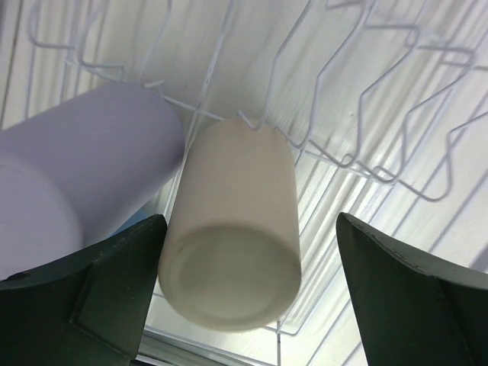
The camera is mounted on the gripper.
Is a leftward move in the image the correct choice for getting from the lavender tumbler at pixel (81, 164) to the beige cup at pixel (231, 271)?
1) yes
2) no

2

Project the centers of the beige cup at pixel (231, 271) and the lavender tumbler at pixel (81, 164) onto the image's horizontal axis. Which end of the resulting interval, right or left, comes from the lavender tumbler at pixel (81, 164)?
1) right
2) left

2

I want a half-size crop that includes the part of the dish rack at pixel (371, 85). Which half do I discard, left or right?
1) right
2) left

2

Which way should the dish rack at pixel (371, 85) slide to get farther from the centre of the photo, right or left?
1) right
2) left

1

